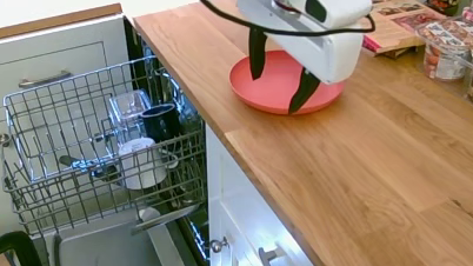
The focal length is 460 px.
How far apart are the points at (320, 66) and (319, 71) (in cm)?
0.7
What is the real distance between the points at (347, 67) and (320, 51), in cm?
3.7
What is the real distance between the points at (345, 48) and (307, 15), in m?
0.057
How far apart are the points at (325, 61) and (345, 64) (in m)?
0.023
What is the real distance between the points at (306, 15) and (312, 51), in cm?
4.9
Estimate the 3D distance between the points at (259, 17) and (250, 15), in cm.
2.1
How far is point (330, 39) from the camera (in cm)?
51.4
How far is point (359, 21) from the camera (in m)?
0.522
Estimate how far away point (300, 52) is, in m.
0.575
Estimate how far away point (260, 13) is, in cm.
62.0
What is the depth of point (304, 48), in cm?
56.7
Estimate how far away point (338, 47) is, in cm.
51.2
